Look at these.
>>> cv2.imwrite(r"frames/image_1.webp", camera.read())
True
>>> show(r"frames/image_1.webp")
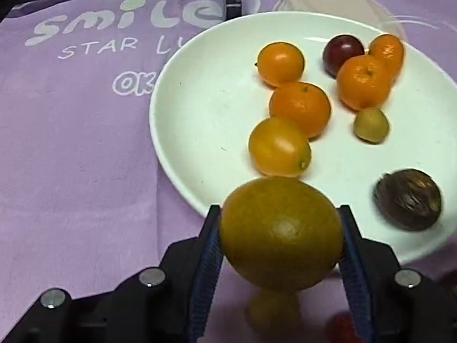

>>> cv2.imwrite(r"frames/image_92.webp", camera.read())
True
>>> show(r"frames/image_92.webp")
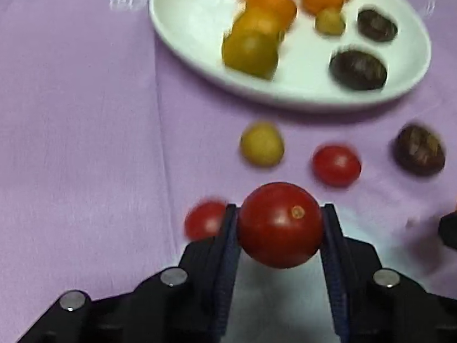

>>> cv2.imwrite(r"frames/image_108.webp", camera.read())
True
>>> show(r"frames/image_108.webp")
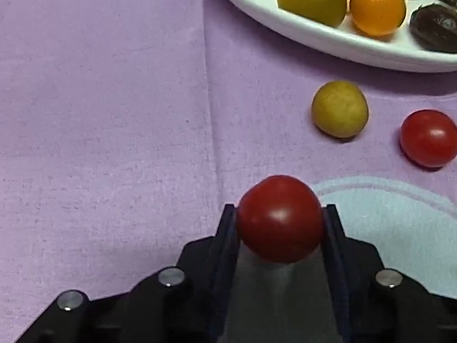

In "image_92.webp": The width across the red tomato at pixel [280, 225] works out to 2.7 cm.
